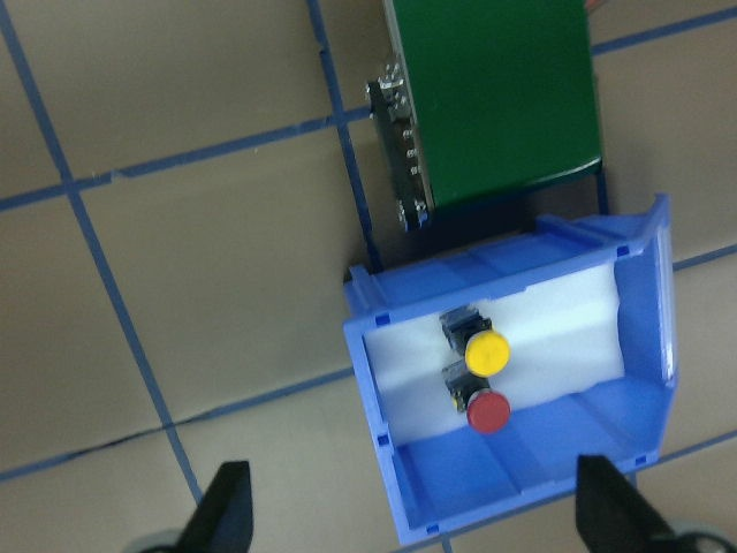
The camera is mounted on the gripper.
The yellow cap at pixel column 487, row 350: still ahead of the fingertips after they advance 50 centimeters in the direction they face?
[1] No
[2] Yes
[1]

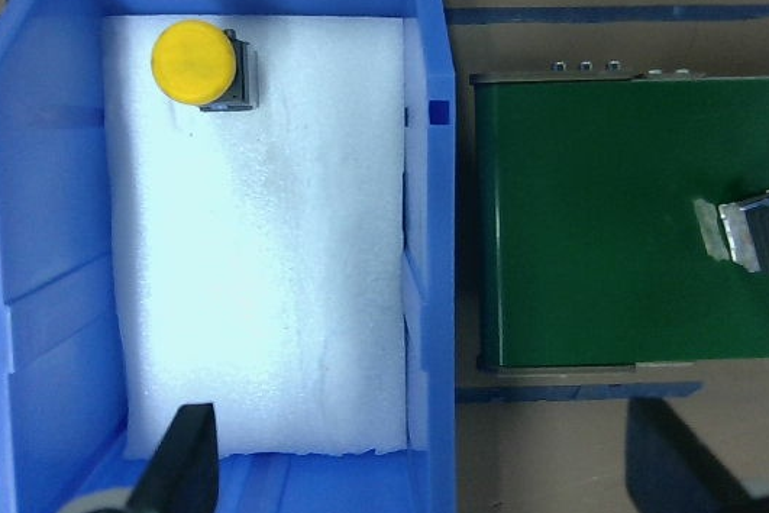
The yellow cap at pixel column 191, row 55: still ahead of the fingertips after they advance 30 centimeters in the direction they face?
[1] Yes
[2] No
[2]

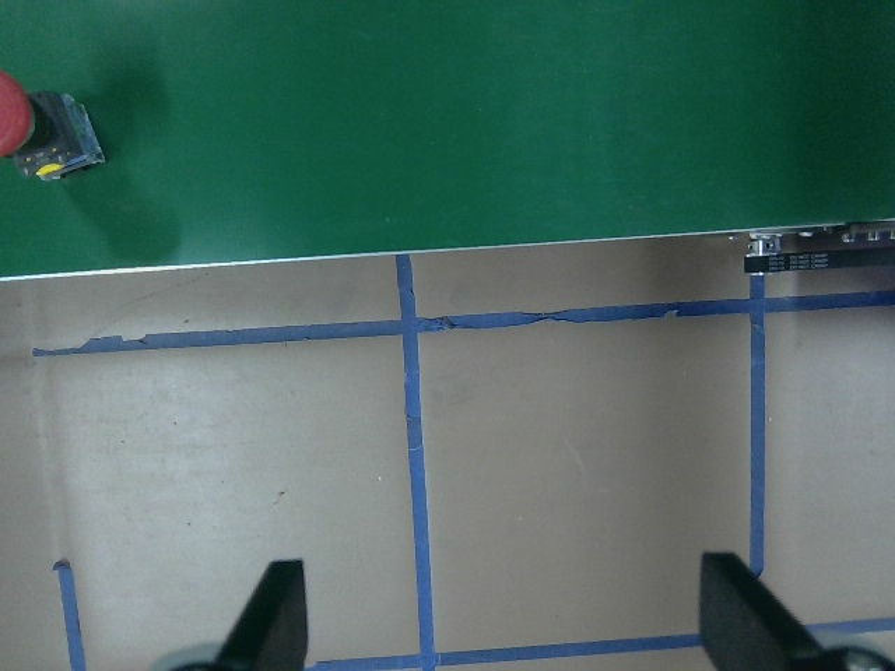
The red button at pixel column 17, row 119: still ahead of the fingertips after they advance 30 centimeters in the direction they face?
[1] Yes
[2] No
[2]

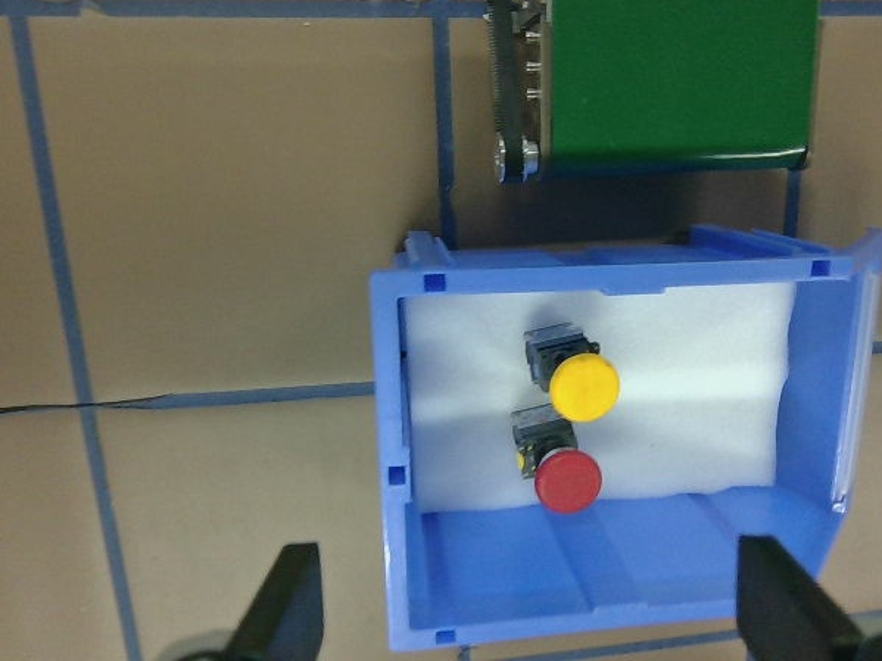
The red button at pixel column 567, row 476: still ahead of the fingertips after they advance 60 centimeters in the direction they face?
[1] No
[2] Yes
[1]

